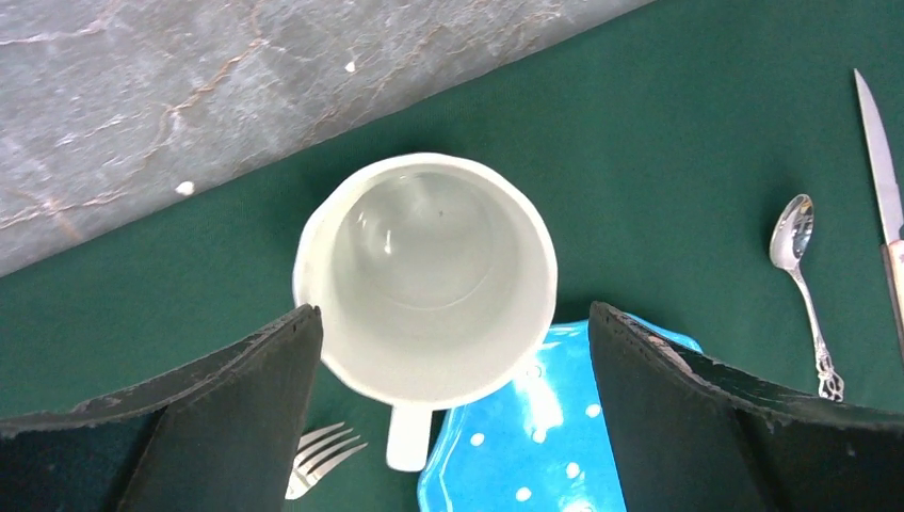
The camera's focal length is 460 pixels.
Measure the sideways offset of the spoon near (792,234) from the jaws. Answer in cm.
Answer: From here, 20.5 cm right.
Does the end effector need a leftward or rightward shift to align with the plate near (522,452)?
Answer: It's right for the plate near (522,452).
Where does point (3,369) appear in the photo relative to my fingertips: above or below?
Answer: In the photo, point (3,369) is below the fingertips.
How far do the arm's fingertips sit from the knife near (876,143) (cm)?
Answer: 32.6 cm in a straight line.
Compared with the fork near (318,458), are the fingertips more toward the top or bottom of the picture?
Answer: The fingertips are closer to the top edge than the fork near (318,458).
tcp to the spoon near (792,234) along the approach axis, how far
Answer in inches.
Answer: 4.1 in in the pointing direction.
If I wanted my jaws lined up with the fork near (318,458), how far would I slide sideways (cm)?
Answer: For the fork near (318,458): 7.4 cm left.
